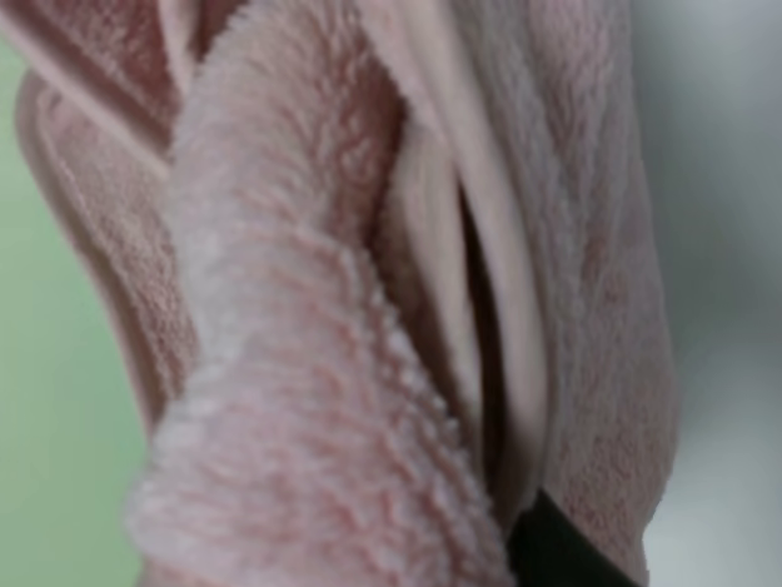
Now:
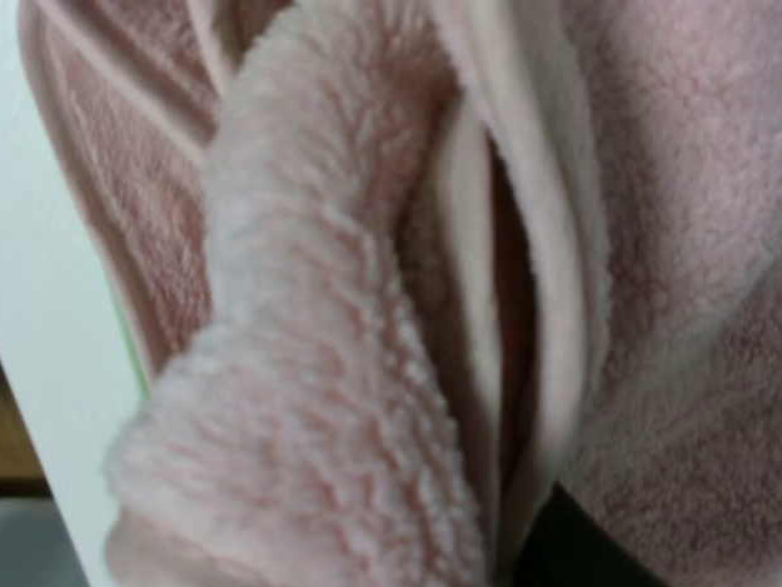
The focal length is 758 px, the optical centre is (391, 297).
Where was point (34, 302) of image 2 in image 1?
out of view
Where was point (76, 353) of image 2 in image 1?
out of view
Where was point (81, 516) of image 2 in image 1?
out of view
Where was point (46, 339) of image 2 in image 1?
out of view
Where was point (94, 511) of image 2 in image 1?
out of view
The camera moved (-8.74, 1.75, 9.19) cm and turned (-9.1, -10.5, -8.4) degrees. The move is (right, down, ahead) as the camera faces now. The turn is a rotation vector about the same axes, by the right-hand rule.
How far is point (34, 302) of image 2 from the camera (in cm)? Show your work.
Same point in image 1: out of view, so can't triangulate
Depth ≈ 24.8 cm
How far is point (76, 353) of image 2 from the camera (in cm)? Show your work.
Same point in image 1: out of view, so can't triangulate
Depth ≈ 25.3 cm
